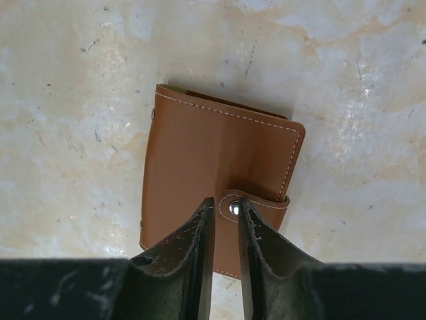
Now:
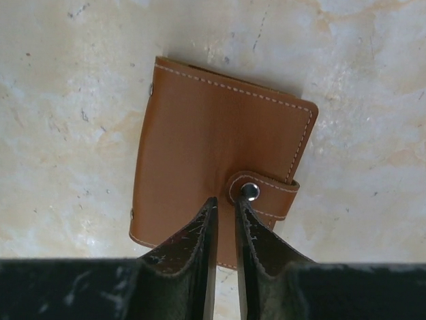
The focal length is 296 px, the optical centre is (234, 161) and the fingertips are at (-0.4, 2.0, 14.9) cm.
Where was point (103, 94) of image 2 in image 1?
[113, 117]
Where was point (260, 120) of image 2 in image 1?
[252, 140]
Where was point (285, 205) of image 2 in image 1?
[277, 220]
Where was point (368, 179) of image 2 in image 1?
[363, 193]
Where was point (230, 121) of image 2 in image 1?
[225, 141]
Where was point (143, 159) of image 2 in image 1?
[149, 175]
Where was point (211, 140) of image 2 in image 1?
[209, 159]
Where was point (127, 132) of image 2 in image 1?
[135, 151]
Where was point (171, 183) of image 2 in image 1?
[174, 197]
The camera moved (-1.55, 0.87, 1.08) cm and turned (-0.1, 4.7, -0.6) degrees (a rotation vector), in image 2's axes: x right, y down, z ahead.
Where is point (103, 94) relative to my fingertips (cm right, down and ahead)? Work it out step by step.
In image 1: (113, 117)
Lens distortion: small
Without the rotation = (113, 117) rotated by (0.1, -4.7, 0.6) degrees = (84, 113)
Parallax in x = 84 − 103 = -19 px
Pixels from centre = 84 − 234 = -150 px
Depth = (focal length × move right − pixels from centre × move ahead) ÷ parallax = (296 × (-1.55) − (-150) × 1.08) ÷ (-19) = (-458.8 − (-162)) ÷ (-19) = -296.8 ÷ (-19) = 15.6 cm
Right of the camera = (x − centre x) × depth ÷ focal length = (103 − 234) × 15.6 ÷ 296 = -6.9 cm
Down from the camera = (y − centre y) × depth ÷ focal length = (94 − 161) × 15.6 ÷ 296 = -3.5 cm
From the fingertips = (right, down, depth) − fingertips = (-6.9, -3.5, 15.6) − (-0.4, 2.0, 14.9) = (-6.5, -5.5, 0.7) cm
Is that point where the fingertips would close? no
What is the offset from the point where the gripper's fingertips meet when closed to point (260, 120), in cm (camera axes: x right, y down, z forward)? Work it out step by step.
In image 1: (252, 140)
Lens distortion: small
Without the rotation = (252, 140) rotated by (0.1, -4.7, 0.6) degrees = (228, 140)
Parallax in x = 228 − 260 = -32 px
Pixels from centre = 228 − 234 = -6 px
Depth = (focal length × move right − pixels from centre × move ahead) ÷ parallax = (296 × (-1.55) − (-6) × 1.08) ÷ (-32) = (-458.8 − (-6.48)) ÷ (-32) = -452.32 ÷ (-32) = 14.1 cm
Right of the camera = (x − centre x) × depth ÷ focal length = (260 − 234) × 14.1 ÷ 296 = 1.2 cm
Down from the camera = (y − centre y) × depth ÷ focal length = (120 − 161) × 14.1 ÷ 296 = -2.0 cm
From the fingertips = (right, down, depth) − fingertips = (1.2, -2.0, 14.1) − (-0.4, 2.0, 14.9) = (1.6, -4.0, -0.8) cm
Is that point where the fingertips would close? no
